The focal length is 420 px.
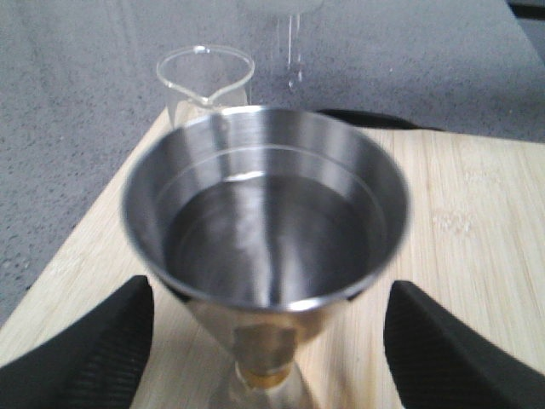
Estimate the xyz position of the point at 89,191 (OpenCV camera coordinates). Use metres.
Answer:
(-0.112, 0.002, 0.257)

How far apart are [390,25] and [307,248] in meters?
0.412

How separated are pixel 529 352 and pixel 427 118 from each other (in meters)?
0.197

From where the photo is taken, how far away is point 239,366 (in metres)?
0.111

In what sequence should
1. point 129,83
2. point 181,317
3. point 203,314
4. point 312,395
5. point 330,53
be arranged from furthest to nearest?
point 330,53 > point 129,83 > point 181,317 > point 312,395 > point 203,314

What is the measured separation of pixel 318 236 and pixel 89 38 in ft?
1.291

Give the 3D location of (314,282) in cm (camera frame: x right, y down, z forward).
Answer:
(1.1, 2.5, 10.8)

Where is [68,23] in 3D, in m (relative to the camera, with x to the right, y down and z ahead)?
(-0.213, -0.171, 0.443)

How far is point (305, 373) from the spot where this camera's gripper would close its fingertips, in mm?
60

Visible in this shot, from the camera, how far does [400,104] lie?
0.340m

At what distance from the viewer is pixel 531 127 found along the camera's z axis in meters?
0.319

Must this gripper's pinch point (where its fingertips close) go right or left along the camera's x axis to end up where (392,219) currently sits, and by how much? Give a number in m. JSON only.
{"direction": "right", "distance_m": 0.026}

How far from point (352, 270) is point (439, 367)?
0.091ft

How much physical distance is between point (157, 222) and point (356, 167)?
4.8 cm

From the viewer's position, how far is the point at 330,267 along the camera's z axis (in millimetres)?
108

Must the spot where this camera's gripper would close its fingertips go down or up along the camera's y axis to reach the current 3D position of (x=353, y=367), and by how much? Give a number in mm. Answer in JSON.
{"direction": "down", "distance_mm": 36}

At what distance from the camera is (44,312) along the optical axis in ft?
0.580

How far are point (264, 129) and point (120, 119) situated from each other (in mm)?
237

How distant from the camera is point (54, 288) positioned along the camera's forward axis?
0.185 meters

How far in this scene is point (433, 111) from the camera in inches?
13.12

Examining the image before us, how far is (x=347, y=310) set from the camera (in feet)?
0.591

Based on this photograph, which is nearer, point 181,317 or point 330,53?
point 181,317

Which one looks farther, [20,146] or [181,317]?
[20,146]

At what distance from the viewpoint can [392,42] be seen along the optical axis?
427mm

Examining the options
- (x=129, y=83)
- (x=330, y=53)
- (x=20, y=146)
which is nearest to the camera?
(x=20, y=146)

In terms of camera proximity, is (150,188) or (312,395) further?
(312,395)

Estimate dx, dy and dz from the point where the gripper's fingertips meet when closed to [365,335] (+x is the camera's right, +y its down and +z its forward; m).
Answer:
(0.038, 0.027, 0.056)
